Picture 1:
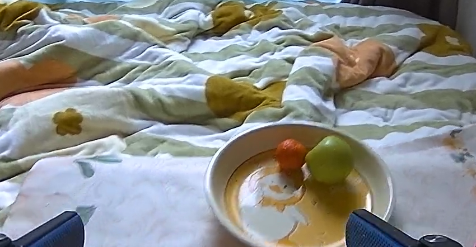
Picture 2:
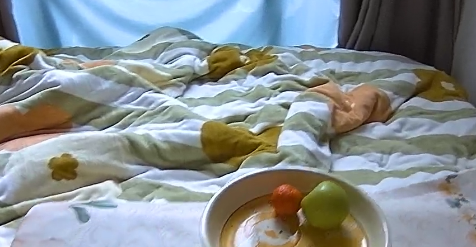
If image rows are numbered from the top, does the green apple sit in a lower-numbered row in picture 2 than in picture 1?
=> No
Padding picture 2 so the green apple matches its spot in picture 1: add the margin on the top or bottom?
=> Bottom
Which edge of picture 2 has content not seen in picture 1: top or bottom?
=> Top
